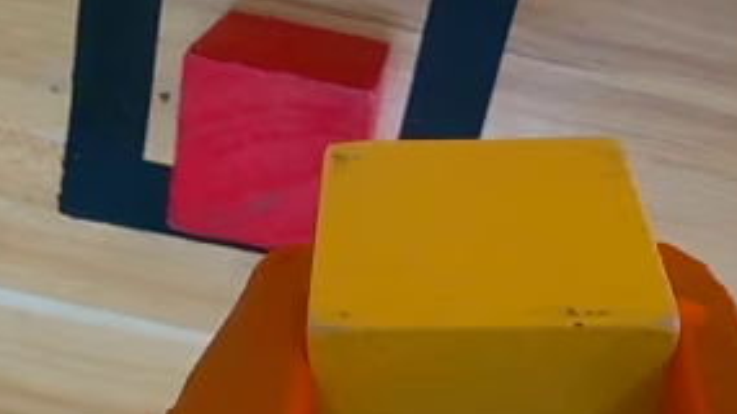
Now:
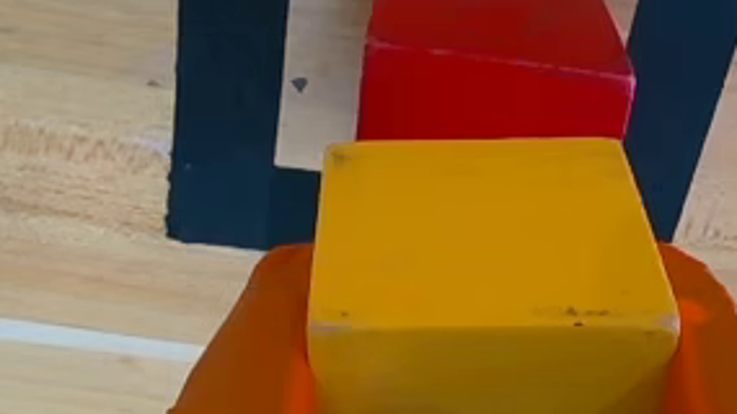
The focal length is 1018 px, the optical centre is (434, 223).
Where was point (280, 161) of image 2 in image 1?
[147, 156]
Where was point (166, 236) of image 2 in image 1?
[58, 211]
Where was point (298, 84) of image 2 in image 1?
[164, 96]
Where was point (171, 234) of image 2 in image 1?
[62, 209]
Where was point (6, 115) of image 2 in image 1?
out of view
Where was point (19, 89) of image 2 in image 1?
out of view
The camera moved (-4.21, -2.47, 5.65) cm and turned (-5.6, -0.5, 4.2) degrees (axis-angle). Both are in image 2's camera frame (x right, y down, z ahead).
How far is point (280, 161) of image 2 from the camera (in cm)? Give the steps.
In image 1: (147, 156)
Lens distortion: small
With the camera's turn undone = (147, 156) rotated by (5.6, 0.5, -4.2) degrees = (146, 77)
Disparity in x = 146 - 280 = -134 px
Pixels from centre = 146 - 434 = -288 px
Depth = (focal length * move right - pixels from centre * move ahead) / disparity = (1018 * (-4.21) - (-288) * 5.65) / (-134) = (-4285.78 - (-1627.2)) / (-134) = -2658.58 / (-134) = 19.8 cm
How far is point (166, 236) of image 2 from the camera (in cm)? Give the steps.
In image 1: (58, 211)
Lens distortion: small
With the camera's turn undone = (58, 211) rotated by (5.6, 0.5, -4.2) degrees = (63, 139)
Disparity in x = 63 - 166 = -103 px
Pixels from centre = 63 - 434 = -371 px
Depth = (focal length * move right - pixels from centre * move ahead) / disparity = (1018 * (-4.21) - (-371) * 5.65) / (-103) = (-4285.78 - (-2096.15)) / (-103) = -2189.63 / (-103) = 21.3 cm
